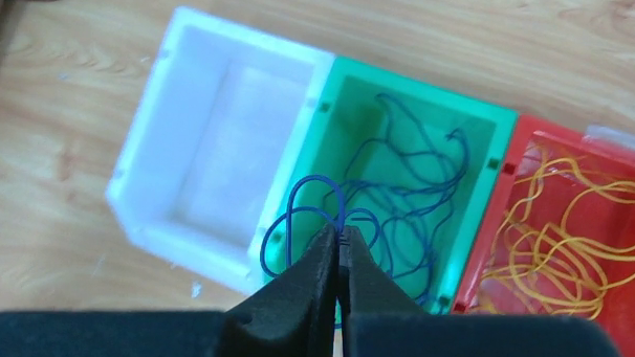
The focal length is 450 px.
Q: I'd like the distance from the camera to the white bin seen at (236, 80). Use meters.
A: about 0.382 meters
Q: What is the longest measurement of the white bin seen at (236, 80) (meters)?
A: about 0.185 meters
